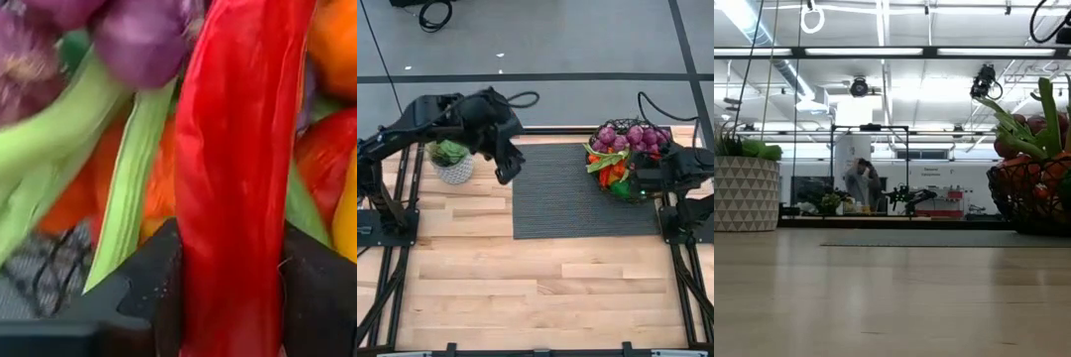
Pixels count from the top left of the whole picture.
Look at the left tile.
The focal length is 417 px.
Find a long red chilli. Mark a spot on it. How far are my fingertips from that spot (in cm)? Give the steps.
Where the fingertips would meet: at (231, 234), depth ≈ 10.9 cm
Long red chilli: at (247, 121), depth ≈ 8.4 cm
Ahead = object depth - fingertip depth = 8.4 - 10.9 = -2.5 cm
Right of the fingertips ≈ 0.1 cm
Down from the fingertips ≈ -2.7 cm
Straight-line distance = √(ahead² + right² + down²) = √((-2.5)² + 0.1² + (-2.7)²) = 3.7 cm
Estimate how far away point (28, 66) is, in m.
0.159
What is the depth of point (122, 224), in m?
0.164
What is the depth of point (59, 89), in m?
0.172
